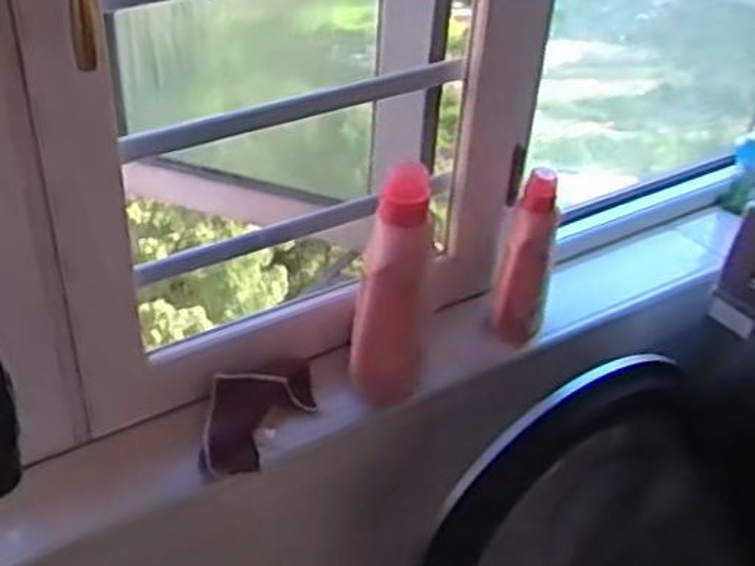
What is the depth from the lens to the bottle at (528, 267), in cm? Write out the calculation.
Opposite edges: (544, 168), (511, 344)
Physical size parallel to the image plane: about 22.3 cm
Size in pixels = sqrt((544 - 511)^2 + (344 - 168)^2) = 179 px
Focal length: about 880 px
Distance = focal length * physical size / size in pixels = 880 * 22.3 / 179 = 109.6 cm
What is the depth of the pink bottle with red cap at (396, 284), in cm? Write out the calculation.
Opposite edges: (403, 162), (384, 407)
Physical size parallel to the image plane: about 28.8 cm
Size in pixels = sqrt((403 - 384)^2 + (407 - 162)^2) = 246 px
Distance = focal length * physical size / size in pixels = 880 * 28.8 / 246 = 103.0 cm
